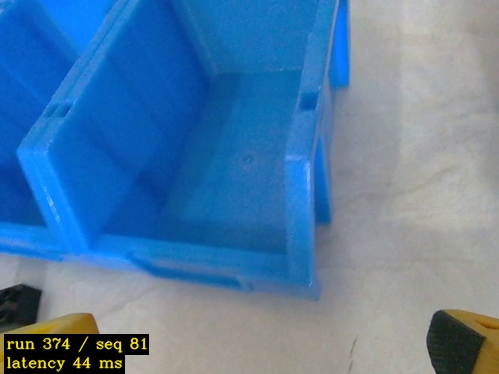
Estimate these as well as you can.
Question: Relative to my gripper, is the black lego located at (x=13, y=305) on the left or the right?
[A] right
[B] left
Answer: [B]

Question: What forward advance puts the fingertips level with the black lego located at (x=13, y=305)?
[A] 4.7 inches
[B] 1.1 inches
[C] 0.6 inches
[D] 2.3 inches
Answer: [A]

